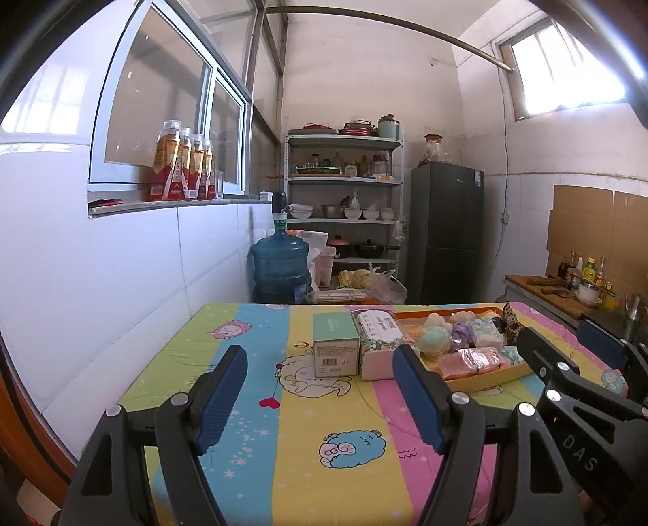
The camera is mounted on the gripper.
need width of the green box at [336, 340]
A: 0.6 inches
B: 1.5 inches
C: 0.9 inches
D: 2.5 inches

D

How far is the green box at [336, 340] away from the colourful cartoon cloth at [307, 450]?
A: 3.2 inches
B: 1.7 inches
C: 6.0 inches

C

